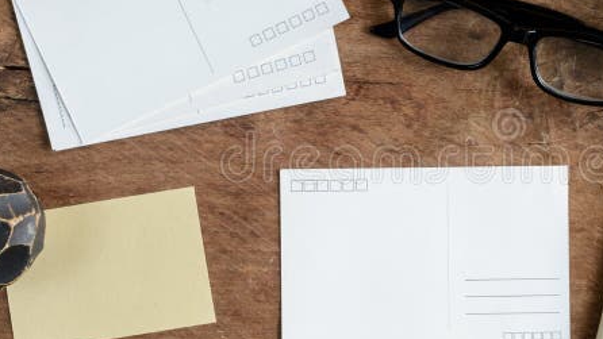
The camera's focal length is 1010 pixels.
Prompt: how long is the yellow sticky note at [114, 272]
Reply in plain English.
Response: About 10.6cm, I think.

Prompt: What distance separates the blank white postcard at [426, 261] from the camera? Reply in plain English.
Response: Roughly 52.7cm.

